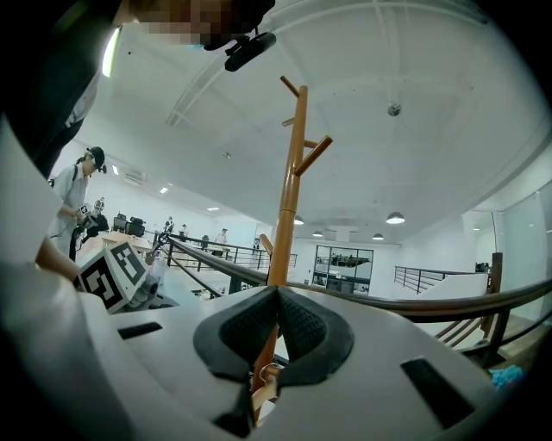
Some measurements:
Input: Depth to the surface at [383, 273], please. No need to be exact.
Output: about 18 feet
Input: Say the depth of the surface at [263, 161]. No need to be exact.
Output: about 11 feet
Input: Depth-wise, the surface at [330, 150] or the pole at [288, 189]: which comes first?
Output: the pole at [288, 189]
Input: Say which is nearer to the lens: the surface at [212, 312] or the surface at [259, 124].
Output: the surface at [212, 312]
Input: Distance of the surface at [280, 137] from the lens? No need to be exact.
Output: about 9 feet
